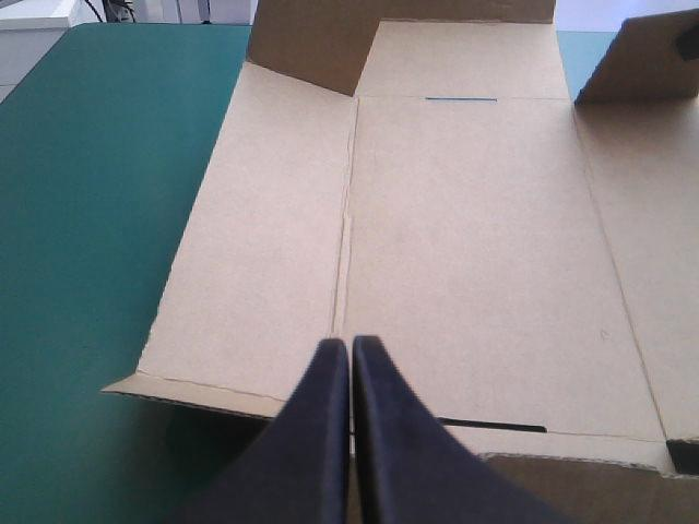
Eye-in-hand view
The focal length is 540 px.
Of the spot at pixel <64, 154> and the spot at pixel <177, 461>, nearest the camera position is the spot at pixel <177, 461>.
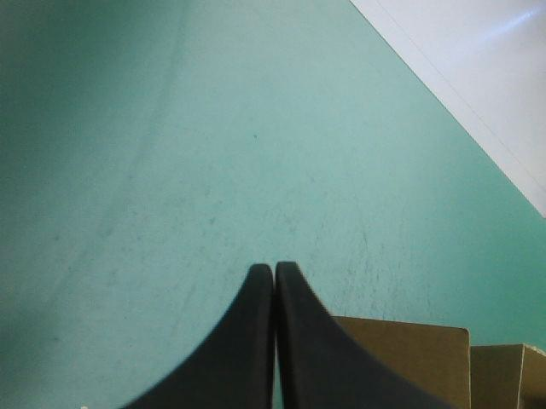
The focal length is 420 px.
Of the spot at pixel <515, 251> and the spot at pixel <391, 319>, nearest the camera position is the spot at pixel <391, 319>.
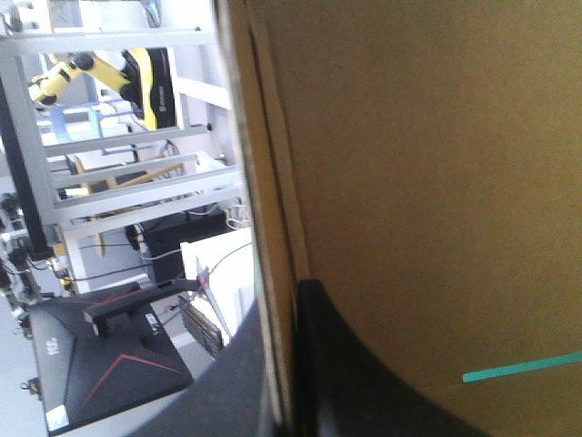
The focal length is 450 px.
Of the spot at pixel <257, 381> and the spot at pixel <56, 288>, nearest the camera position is the spot at pixel <257, 381>.
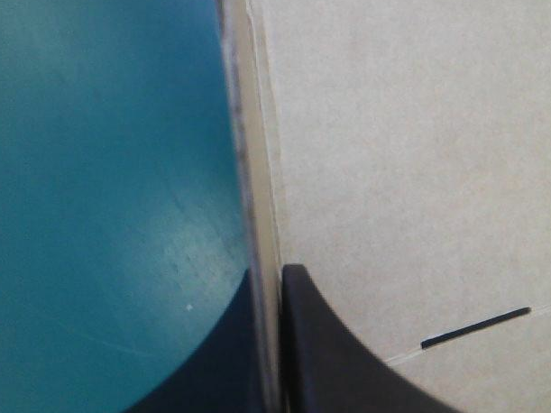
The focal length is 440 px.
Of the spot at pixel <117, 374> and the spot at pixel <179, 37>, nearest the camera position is the spot at pixel <179, 37>.
